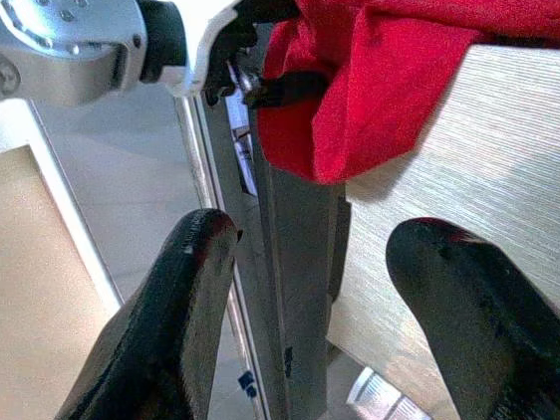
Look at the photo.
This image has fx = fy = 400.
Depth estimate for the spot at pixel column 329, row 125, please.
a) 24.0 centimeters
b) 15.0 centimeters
a) 24.0 centimeters
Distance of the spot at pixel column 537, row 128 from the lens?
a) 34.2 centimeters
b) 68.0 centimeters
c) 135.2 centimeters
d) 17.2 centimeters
d) 17.2 centimeters
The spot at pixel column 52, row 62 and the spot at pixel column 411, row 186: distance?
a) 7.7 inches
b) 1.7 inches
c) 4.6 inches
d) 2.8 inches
a) 7.7 inches
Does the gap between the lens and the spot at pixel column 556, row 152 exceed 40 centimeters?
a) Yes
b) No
b) No
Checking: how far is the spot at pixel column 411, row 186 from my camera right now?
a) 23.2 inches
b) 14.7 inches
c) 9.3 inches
c) 9.3 inches
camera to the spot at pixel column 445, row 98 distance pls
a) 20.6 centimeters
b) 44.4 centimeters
a) 20.6 centimeters
